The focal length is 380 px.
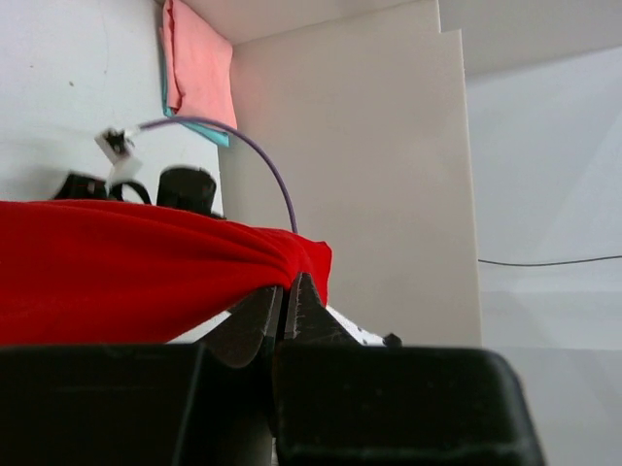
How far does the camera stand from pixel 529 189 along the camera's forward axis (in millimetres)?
1355

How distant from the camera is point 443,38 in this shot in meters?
0.765

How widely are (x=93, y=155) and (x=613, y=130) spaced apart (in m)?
1.527

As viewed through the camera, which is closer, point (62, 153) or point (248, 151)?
point (62, 153)

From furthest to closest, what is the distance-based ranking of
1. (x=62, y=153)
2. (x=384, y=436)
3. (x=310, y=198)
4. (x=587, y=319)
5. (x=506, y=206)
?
(x=506, y=206)
(x=587, y=319)
(x=310, y=198)
(x=62, y=153)
(x=384, y=436)

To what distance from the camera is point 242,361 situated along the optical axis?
6.3 centimetres

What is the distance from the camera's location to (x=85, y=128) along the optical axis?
1.774ft

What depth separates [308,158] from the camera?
87.6 cm

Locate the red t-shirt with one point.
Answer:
(127, 273)

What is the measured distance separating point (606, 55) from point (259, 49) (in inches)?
46.02

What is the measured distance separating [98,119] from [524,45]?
1.235 meters

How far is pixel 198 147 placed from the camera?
821 millimetres

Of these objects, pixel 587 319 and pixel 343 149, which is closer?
pixel 343 149

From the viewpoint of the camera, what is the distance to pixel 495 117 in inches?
54.00

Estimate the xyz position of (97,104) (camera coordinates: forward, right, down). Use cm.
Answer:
(56.5, -30.8, -19.8)

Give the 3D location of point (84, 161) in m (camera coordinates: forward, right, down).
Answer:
(0.538, -0.312, -0.107)

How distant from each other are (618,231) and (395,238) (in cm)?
97.1

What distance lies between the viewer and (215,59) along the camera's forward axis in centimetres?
82.4
